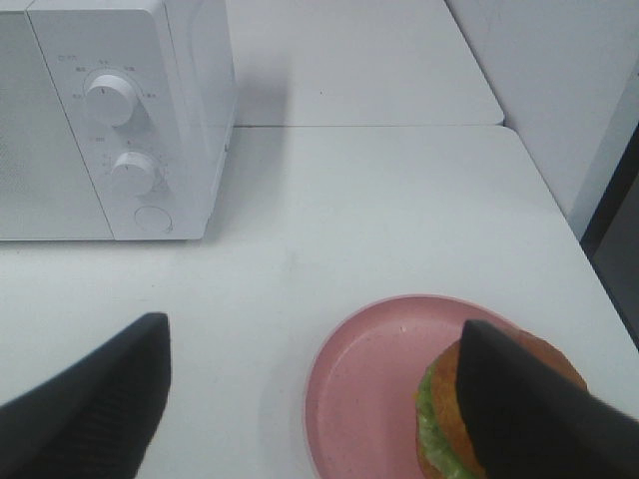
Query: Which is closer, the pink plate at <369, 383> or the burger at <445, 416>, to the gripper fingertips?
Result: The burger.
